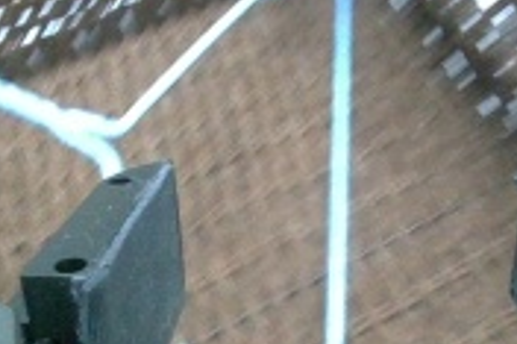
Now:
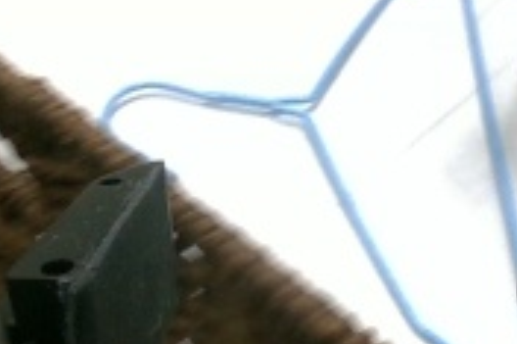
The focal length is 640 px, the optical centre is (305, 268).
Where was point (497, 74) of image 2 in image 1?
out of view
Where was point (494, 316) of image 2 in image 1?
out of view
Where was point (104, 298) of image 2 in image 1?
on the gripper
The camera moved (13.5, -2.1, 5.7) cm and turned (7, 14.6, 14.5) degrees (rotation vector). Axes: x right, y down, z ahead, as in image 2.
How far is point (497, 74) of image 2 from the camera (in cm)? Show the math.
In image 1: out of view, so can't triangulate
Depth ≈ 35.9 cm
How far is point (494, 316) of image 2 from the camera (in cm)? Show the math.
In image 1: out of view, so can't triangulate
Depth ≈ 26.3 cm
